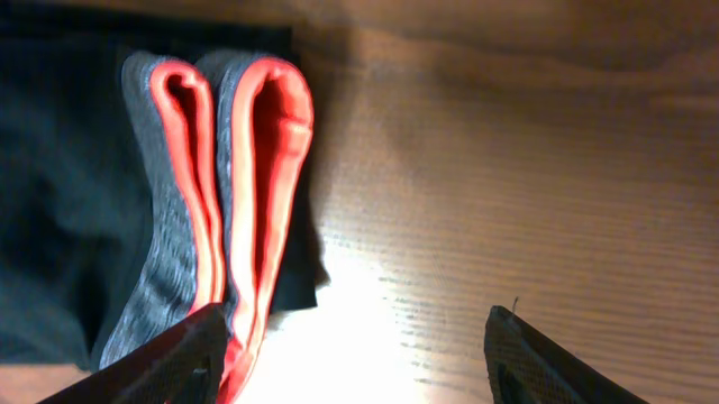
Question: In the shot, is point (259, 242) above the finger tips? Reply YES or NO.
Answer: YES.

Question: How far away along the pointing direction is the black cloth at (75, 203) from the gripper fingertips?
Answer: The black cloth at (75, 203) is 10.1 cm ahead.

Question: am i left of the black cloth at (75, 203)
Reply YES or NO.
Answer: NO.

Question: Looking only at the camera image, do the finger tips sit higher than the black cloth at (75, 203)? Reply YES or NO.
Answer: NO.

